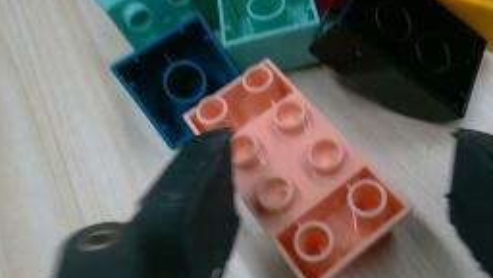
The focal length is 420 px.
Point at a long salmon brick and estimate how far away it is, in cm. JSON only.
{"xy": [301, 176], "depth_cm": 11.0}
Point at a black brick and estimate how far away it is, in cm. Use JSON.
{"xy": [401, 45], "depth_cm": 12.4}
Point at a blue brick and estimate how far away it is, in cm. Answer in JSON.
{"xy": [164, 78], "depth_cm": 13.2}
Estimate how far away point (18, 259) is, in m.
0.131
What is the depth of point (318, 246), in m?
0.101
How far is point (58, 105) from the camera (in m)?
0.161
